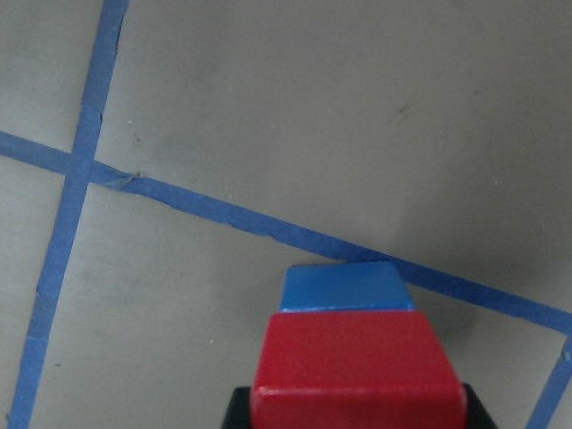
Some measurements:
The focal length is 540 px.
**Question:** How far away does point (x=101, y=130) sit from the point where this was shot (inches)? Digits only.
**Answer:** 9.2

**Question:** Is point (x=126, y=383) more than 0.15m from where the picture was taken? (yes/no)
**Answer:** yes

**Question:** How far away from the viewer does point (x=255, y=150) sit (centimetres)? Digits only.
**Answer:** 23.2

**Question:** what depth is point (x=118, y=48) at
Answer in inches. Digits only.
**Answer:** 8.9

